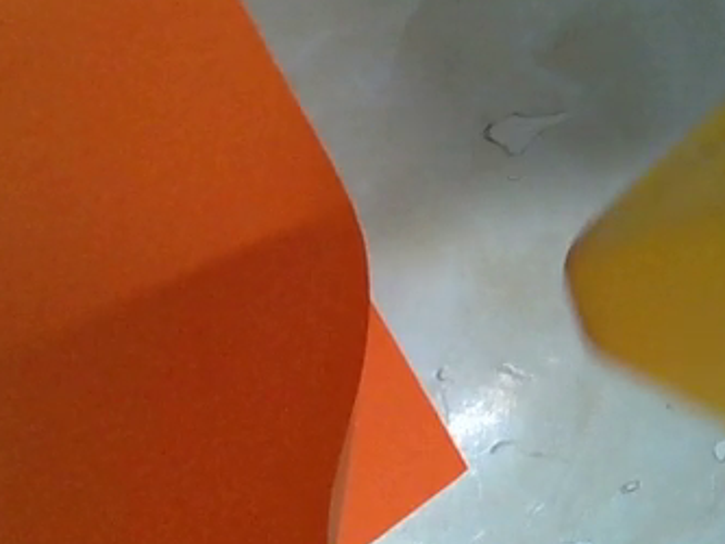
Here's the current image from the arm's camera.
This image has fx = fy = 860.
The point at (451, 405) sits 6 inches from the camera.
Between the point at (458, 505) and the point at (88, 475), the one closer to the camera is the point at (88, 475).
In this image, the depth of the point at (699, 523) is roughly 7 inches.
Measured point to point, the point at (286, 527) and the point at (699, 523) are 3 inches apart.
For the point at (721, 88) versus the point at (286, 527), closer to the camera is the point at (286, 527).
